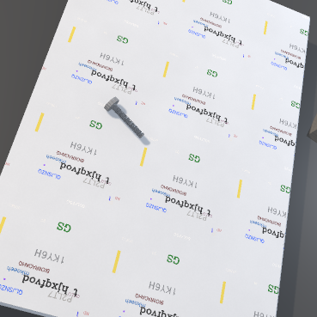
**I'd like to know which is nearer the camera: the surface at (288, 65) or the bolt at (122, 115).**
The bolt at (122, 115) is the nearer one.

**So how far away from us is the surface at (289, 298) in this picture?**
Its depth is about 316 millimetres.

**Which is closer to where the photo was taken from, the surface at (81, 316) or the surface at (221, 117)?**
Looks like the surface at (81, 316).

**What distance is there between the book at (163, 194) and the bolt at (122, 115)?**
Around 51 millimetres.

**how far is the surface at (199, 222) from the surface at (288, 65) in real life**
I'd say 135 millimetres.

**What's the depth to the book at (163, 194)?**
287 millimetres, roughly.

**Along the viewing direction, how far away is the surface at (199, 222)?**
The surface at (199, 222) sits about 288 millimetres away.

